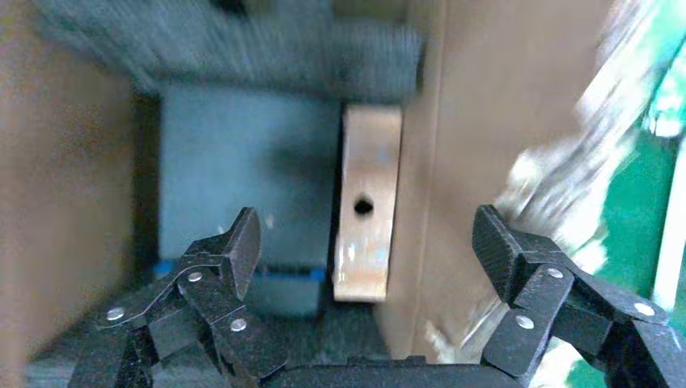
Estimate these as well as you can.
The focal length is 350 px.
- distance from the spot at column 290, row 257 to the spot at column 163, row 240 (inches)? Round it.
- It comes to 5 inches.
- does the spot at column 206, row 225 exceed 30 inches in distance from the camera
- No.
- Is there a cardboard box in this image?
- Yes.
